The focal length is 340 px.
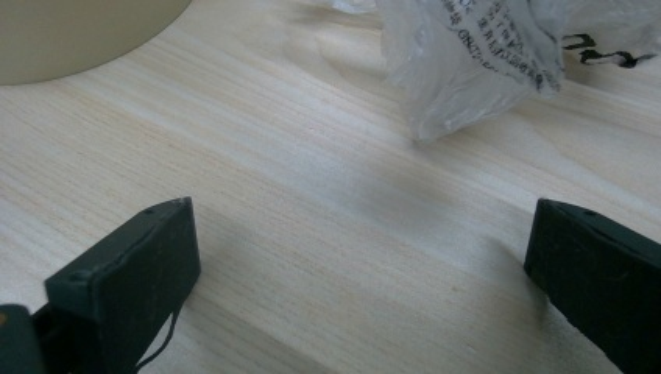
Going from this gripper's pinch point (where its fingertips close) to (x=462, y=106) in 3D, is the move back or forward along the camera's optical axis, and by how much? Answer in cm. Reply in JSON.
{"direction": "back", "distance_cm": 2.0}

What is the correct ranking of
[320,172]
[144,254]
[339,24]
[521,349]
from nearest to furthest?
[144,254], [521,349], [320,172], [339,24]

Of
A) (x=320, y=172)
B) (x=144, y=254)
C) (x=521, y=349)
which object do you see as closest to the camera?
(x=144, y=254)

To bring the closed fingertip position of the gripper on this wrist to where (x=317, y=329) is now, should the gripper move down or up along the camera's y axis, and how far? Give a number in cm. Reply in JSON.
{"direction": "down", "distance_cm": 3.2}

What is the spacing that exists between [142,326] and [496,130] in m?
0.119

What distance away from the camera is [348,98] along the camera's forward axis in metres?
0.126

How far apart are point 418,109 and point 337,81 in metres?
0.045

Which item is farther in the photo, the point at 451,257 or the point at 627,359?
the point at 451,257

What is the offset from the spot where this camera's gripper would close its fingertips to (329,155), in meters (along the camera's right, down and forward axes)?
(-0.009, -0.017, 0.003)

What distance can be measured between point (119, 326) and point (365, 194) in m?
0.073

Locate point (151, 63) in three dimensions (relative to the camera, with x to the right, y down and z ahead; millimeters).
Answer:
(-71, -50, 135)

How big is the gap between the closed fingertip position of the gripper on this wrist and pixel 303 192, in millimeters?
18

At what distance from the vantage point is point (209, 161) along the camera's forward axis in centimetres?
11.4

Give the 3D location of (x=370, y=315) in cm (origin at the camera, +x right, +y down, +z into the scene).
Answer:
(1.1, 3.5, 9.2)

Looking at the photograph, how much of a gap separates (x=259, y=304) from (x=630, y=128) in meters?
0.139

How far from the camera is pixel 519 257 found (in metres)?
0.099

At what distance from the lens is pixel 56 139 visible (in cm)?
11.9

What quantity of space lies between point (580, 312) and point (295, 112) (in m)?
0.099

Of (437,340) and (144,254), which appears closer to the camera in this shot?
(144,254)

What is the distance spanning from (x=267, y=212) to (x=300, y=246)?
1.5 cm

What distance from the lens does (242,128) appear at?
120mm

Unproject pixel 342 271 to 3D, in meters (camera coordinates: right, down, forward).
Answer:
(0.004, 0.024, 0.097)

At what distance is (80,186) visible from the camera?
11.0cm

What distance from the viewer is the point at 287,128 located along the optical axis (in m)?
0.120

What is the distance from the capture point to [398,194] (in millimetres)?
108

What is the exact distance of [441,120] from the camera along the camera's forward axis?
0.098 m
